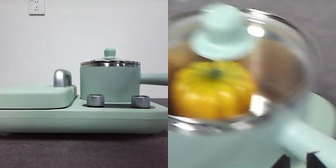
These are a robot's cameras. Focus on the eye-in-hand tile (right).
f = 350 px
Compute the depth of the small steamer at pixel (209, 157) in camera coordinates.
Answer: 26.3 cm
Give me the depth of the point at (282, 8).
Answer: 65.7 cm
Quick check: how far is the point at (185, 153) from the point at (298, 111)?
Answer: 8.9 cm
Judging from the image, how far is the small steamer at pixel (209, 157) from the point at (193, 8)?
Answer: 45.1 cm
What's the distance to the point at (193, 8) from the camera position?
Answer: 66.4 cm
What depth does the camera see the point at (197, 153) at?
Answer: 26.2 cm
Depth-wise, how much farther is the point at (320, 66) than the point at (185, 153)?
Answer: 25.7 cm
Between the point at (320, 66) and the point at (282, 8), how far is it?
Answer: 18.4 cm
